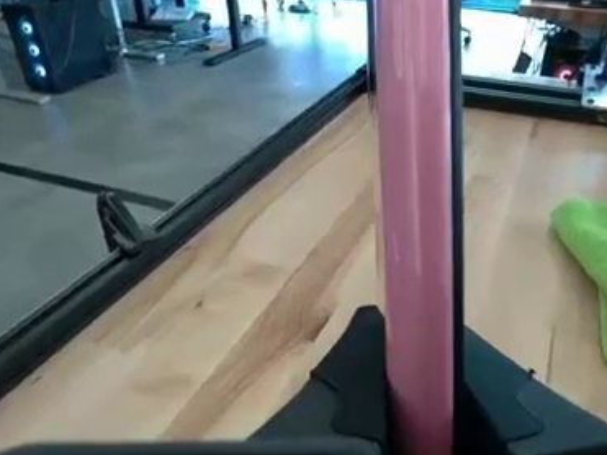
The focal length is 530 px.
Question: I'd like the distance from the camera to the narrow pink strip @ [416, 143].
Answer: 0.064 m or so.

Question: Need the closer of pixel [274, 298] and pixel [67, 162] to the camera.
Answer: Should be pixel [274, 298].

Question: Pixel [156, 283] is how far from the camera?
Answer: Roughly 0.393 m from the viewpoint.

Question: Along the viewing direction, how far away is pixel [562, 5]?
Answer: Looks like 1.710 m.

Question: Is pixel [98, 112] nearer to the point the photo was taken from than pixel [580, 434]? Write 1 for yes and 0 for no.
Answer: 0

